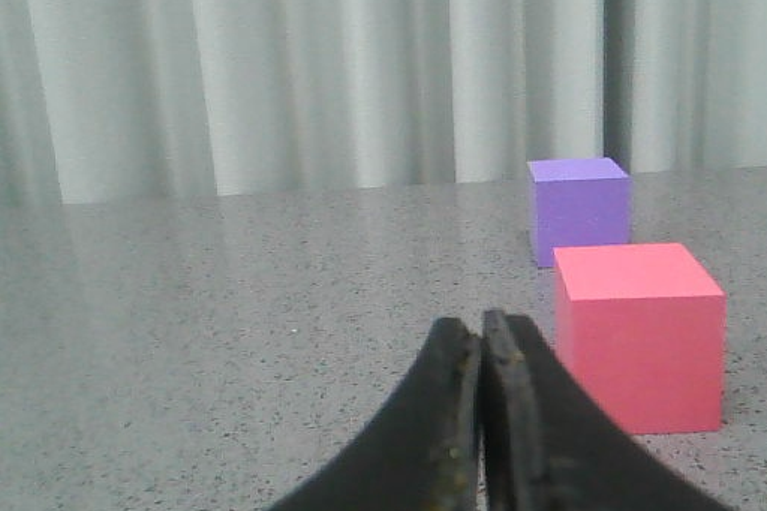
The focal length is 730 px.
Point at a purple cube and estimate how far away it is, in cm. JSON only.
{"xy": [578, 194], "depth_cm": 47.5}
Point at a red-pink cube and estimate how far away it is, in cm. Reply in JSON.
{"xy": [638, 309], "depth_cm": 28.7}
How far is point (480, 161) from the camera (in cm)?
72.1
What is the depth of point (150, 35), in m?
0.709
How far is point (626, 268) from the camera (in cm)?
31.4
